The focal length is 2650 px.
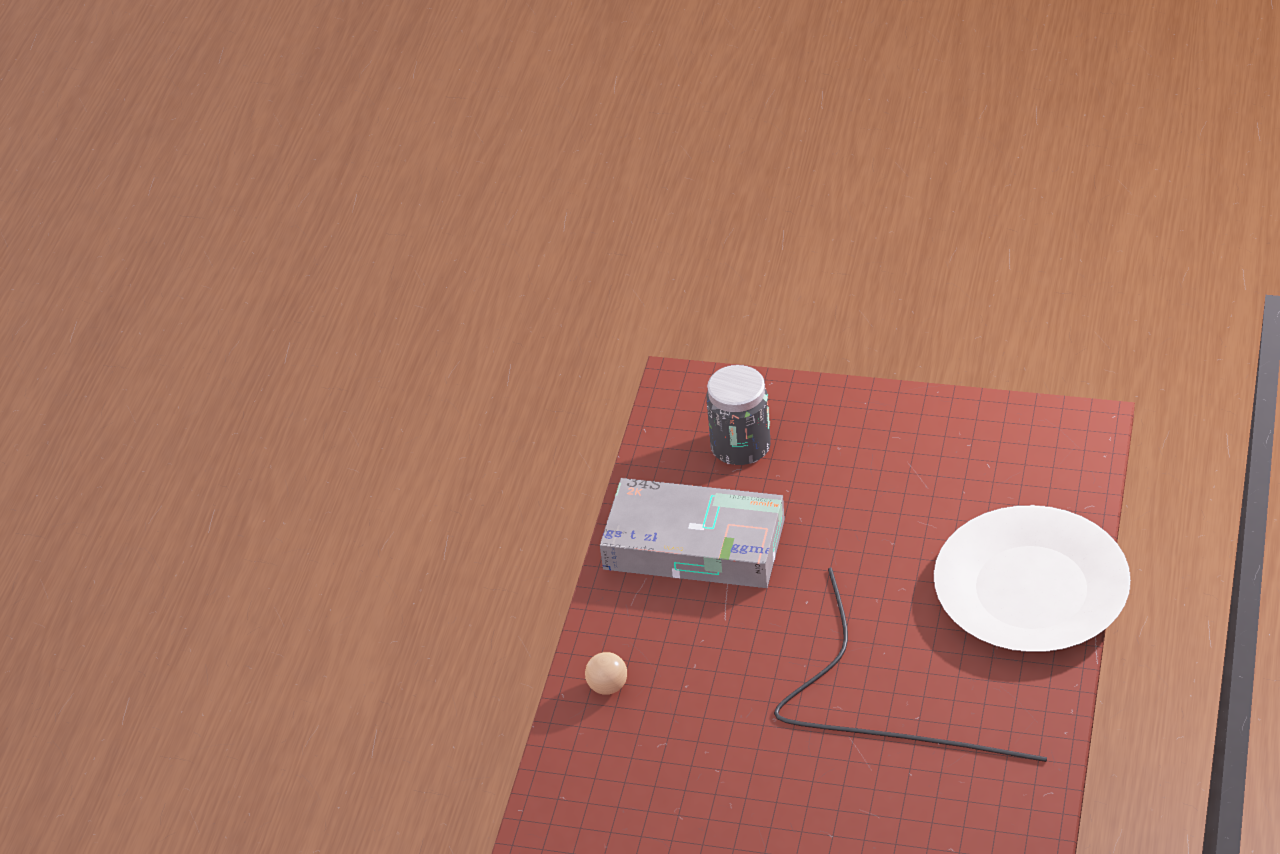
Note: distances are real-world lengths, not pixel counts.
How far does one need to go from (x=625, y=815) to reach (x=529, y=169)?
2232 mm

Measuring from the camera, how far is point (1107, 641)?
3.793 m

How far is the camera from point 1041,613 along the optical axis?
8.927 ft

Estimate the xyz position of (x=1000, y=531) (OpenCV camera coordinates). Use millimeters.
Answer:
(381, 110, 2794)

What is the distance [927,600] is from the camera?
275.1 centimetres

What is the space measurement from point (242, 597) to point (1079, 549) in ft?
5.322

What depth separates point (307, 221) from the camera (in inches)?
181.18

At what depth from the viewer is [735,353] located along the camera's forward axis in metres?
4.279

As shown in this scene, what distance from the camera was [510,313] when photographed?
439.1 cm

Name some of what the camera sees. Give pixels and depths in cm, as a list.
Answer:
- ball (606,673): 266.9 cm
- jar (738,415): 285.2 cm

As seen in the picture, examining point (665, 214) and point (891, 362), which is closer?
point (891, 362)

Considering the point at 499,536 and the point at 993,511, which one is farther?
the point at 499,536

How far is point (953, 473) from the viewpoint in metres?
2.876

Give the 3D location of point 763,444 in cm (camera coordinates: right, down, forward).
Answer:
(13.5, 1.9, 289.7)

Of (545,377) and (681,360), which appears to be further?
(545,377)

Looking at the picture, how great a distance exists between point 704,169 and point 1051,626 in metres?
2.037

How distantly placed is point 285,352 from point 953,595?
6.216ft

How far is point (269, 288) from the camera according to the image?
4.486m
